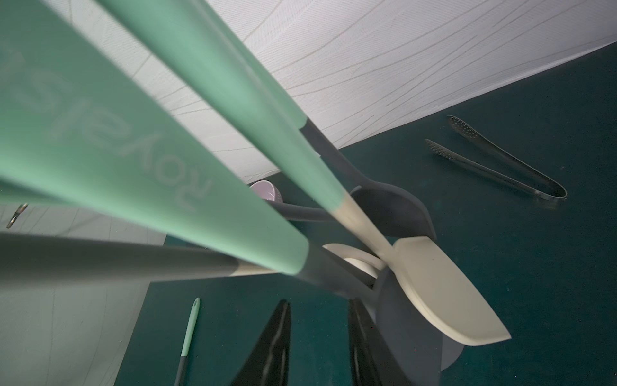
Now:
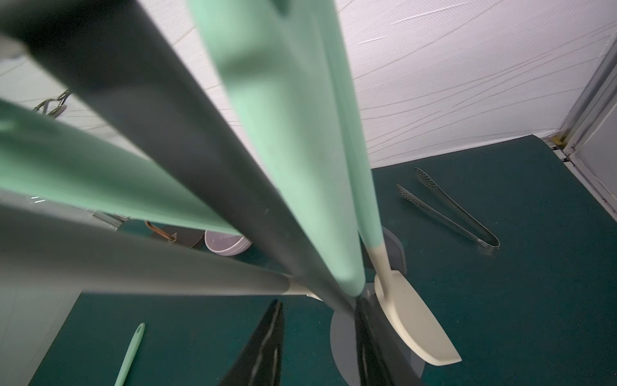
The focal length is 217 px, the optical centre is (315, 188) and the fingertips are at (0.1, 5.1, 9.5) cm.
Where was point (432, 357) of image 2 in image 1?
[466, 337]
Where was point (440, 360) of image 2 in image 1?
[477, 340]
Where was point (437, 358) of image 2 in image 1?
[472, 337]
